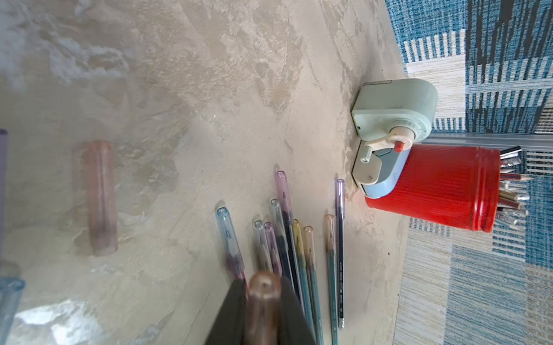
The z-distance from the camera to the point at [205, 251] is 0.165 m.
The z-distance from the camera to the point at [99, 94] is 0.108 m.
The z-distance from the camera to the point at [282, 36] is 0.206 m.
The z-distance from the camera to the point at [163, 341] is 0.148 m.
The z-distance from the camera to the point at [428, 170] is 0.348 m.
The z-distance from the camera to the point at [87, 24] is 0.100 m.
